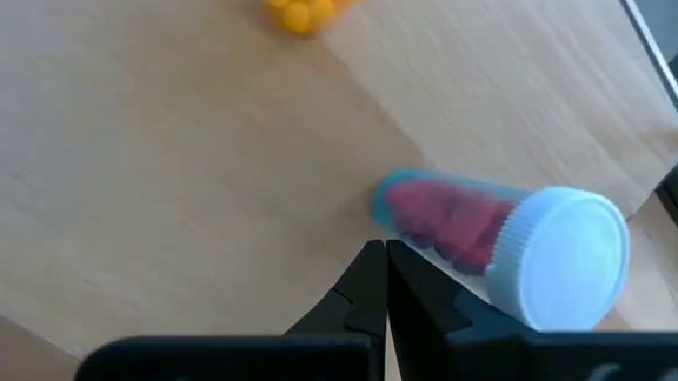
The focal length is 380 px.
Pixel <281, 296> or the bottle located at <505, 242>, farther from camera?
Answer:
Pixel <281, 296>
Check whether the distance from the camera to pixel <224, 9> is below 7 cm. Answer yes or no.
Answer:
No
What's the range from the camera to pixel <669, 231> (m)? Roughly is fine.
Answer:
0.22 m
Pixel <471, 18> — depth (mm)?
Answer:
117 mm
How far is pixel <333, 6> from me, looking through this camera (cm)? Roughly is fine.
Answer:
10 cm
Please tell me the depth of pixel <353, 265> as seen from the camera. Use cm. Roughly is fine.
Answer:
9 cm
